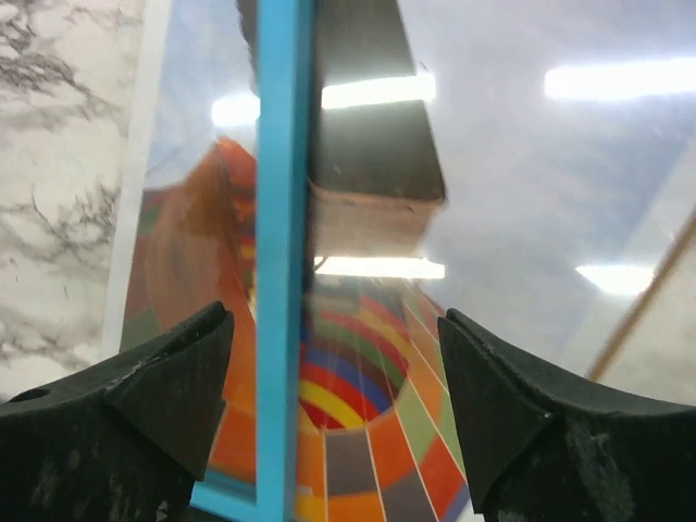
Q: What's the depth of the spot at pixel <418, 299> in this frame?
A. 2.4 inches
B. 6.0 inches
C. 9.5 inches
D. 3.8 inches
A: C
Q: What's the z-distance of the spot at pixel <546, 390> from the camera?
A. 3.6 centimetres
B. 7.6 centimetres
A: B
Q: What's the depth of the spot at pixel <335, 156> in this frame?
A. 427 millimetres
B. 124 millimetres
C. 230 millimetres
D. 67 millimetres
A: C
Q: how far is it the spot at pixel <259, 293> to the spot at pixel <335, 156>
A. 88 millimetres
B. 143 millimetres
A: A
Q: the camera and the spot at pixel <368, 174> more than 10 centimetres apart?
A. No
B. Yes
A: B
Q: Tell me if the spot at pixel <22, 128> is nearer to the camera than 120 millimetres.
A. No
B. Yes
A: A
